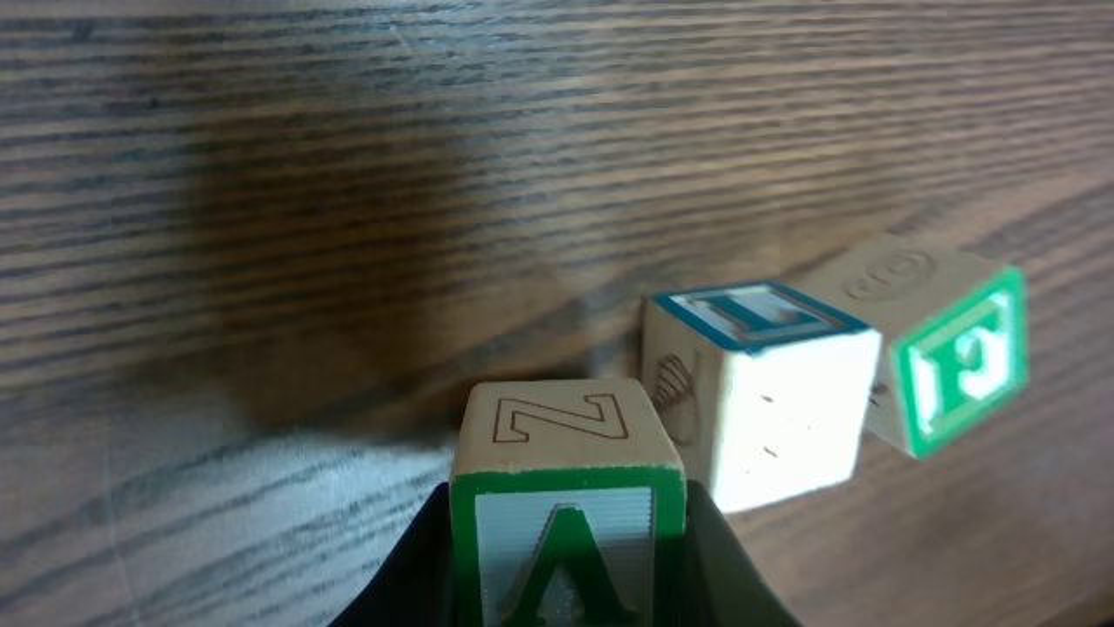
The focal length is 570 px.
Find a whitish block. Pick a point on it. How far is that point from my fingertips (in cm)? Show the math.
Where the fingertips would meet: at (553, 515), depth ~ 9.5 cm
Whitish block: at (758, 399), depth ~ 9.1 cm
Forward = object depth - fingertip depth = 9.1 - 9.5 = -0.4 cm
Right of the fingertips ~ 3.3 cm
Down from the fingertips ~ -2.0 cm
Distance = sqrt(forward**2 + right**2 + down**2) = sqrt((-0.4)**2 + 3.3**2 + (-2.0)**2) = 3.9 cm
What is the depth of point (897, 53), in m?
0.112
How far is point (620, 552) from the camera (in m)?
0.074
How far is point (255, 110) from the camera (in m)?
0.080
